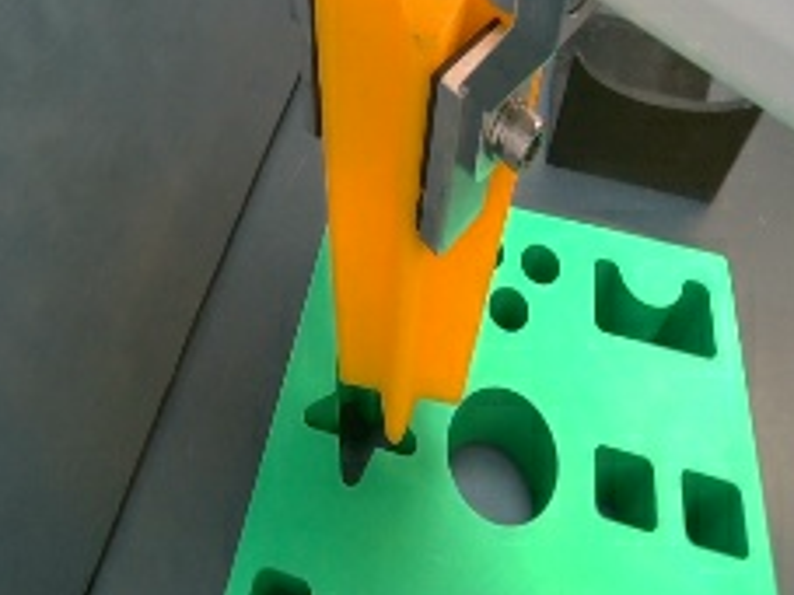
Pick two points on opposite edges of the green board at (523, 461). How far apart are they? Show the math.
True span ≈ 23.3 cm
Endpoints: (264, 461), (753, 461)
Span in pixels = 753 − 264 = 489 px
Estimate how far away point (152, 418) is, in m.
0.32
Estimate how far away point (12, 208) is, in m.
0.29
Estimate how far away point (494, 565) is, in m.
0.24
